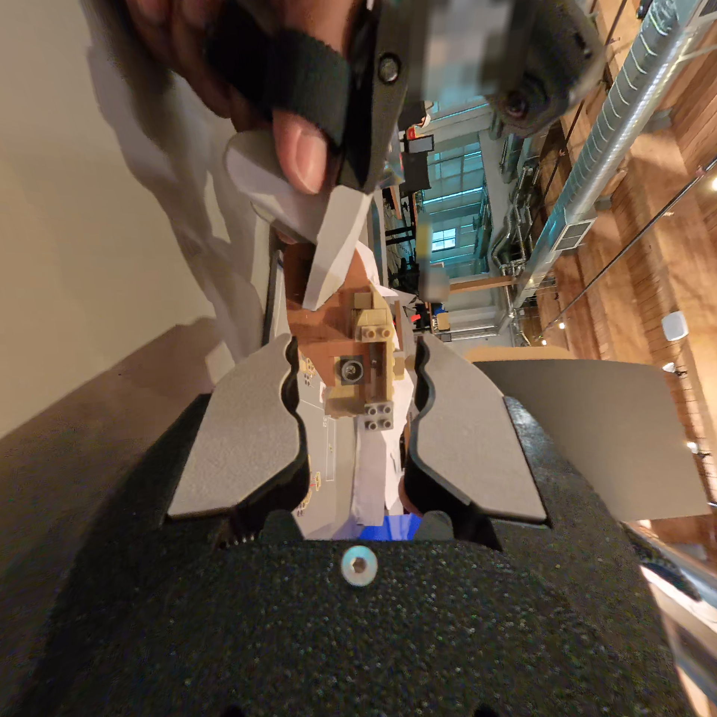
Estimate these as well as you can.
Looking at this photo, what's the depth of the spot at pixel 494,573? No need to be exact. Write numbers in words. five centimetres
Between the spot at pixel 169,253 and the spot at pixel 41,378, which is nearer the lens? the spot at pixel 41,378
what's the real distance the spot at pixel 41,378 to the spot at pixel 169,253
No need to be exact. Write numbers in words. seven centimetres
